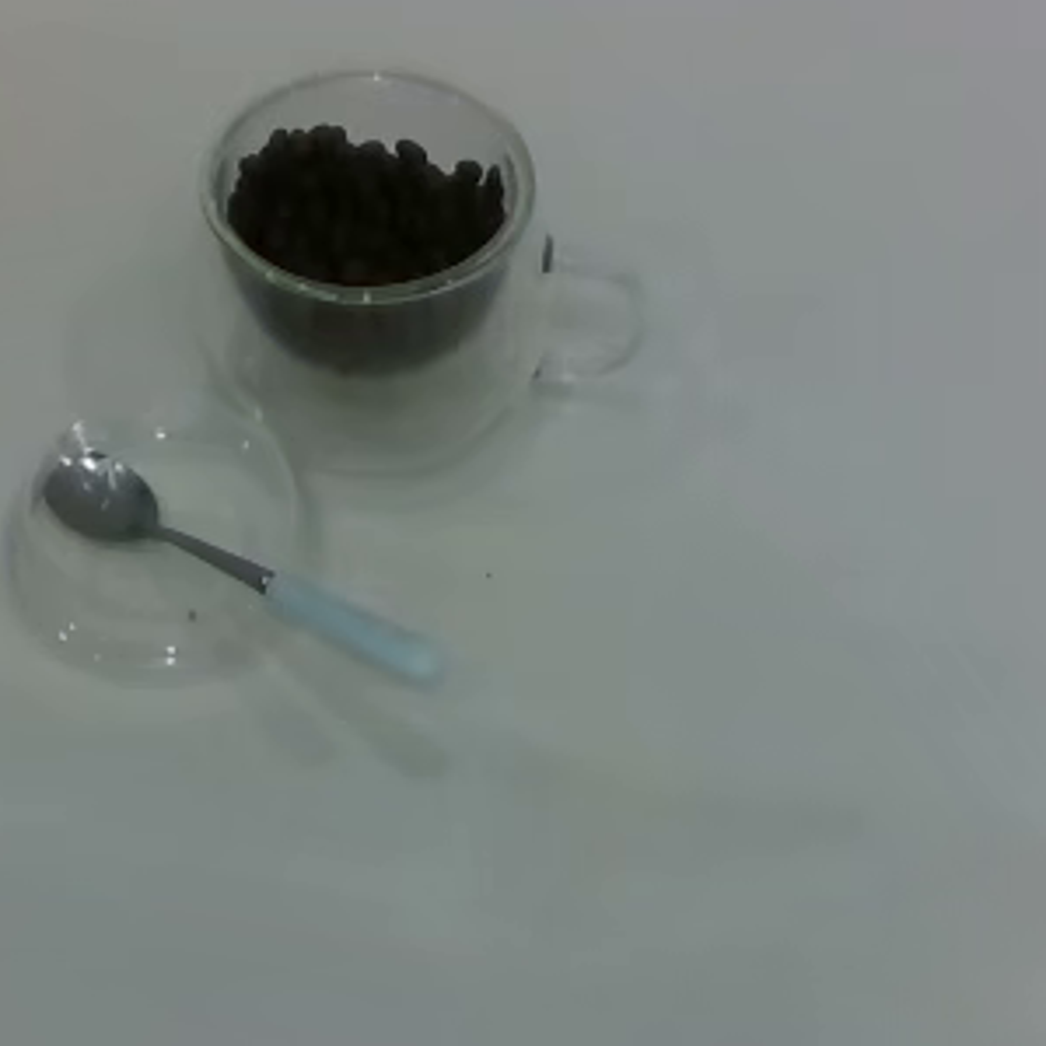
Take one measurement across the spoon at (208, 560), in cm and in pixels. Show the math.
Real size ≈ 12.3 cm
Edge pixels: (48, 467), (420, 684)
Size in pixels = sqrt((420 - 48)^2 + (684 - 467)^2) = 431 px
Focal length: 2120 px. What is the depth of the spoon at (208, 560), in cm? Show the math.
Depth = focal length * real size / size in pixels = 2120 * 12.3 / 431 = 60.5 cm
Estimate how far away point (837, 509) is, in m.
0.60
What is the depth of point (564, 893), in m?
0.53
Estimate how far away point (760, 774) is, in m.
0.55
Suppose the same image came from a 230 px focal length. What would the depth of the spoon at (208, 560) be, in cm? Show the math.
Depth = focal length * real size / size in pixels = 230 * 12.3 / 431 = 6.6 cm
